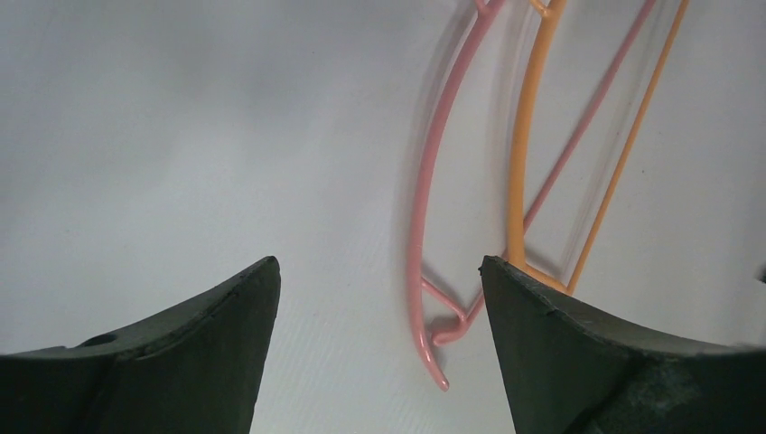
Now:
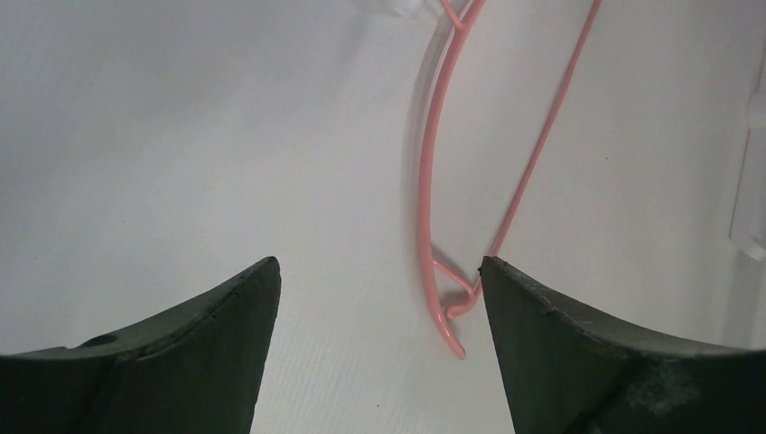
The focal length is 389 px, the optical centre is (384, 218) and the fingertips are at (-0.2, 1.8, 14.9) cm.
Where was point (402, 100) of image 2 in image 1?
[406, 97]
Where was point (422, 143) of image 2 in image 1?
[424, 148]
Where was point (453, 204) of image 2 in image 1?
[452, 219]
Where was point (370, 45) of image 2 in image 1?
[374, 29]
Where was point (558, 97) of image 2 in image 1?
[594, 100]
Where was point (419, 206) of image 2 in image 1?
[413, 221]
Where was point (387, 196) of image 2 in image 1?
[376, 208]
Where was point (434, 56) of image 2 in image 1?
[450, 44]
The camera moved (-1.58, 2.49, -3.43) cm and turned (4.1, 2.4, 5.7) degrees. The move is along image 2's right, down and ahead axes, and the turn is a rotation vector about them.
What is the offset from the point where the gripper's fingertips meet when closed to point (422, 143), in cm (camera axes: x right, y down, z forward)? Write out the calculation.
Same point in image 1: (424, 148)
Lens distortion: small
Corrected for the turn = (424, 148) rotated by (-4.1, -2.4, -5.7) degrees = (402, 174)
Parallax in y = 174 - 143 = 31 px
Pixels from centre = 174 - 218 = -44 px
Depth = (focal length · move down - pixels from centre · move ahead) / parallax = (389 · 2.49 - (-44) · (-3.43)) / 31 = (968.61 - 150.92) / 31 = 817.69 / 31 = 26.4 cm
Right of the camera = (x - centre x) · depth / focal length = (422 - 384) · 26.4 / 389 = 2.6 cm
Down from the camera = (y - centre y) · depth / focal length = (143 - 218) · 26.4 / 389 = -5.1 cm
From the fingertips = (right, down, depth) - fingertips = (2.6, -5.1, 26.4) - (-0.2, 1.8, 14.9) = (2.8, -6.9, 11.5) cm
Between the fingers? no
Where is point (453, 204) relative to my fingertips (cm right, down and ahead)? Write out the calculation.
Same point in image 1: (452, 219)
Lens distortion: small
Corrected for the turn = (452, 219) rotated by (-4.1, -2.4, -5.7) degrees = (437, 241)
Parallax in y = 241 - 204 = 37 px
Pixels from centre = 241 - 218 = 23 px
Depth = (focal length · move down - pixels from centre · move ahead) / parallax = (389 · 2.49 - 23 · (-3.43)) / 37 = (968.61 - (-78.89)) / 37 = 1047.5 / 37 = 28.3 cm
Right of the camera = (x - centre x) · depth / focal length = (453 - 384) · 28.3 / 389 = 5.0 cm
Down from the camera = (y - centre y) · depth / focal length = (204 - 218) · 28.3 / 389 = -1.0 cm
From the fingertips = (right, down, depth) - fingertips = (5.0, -1.0, 28.3) - (-0.2, 1.8, 14.9) = (5.2, -2.8, 13.4) cm
Between the fingers? no
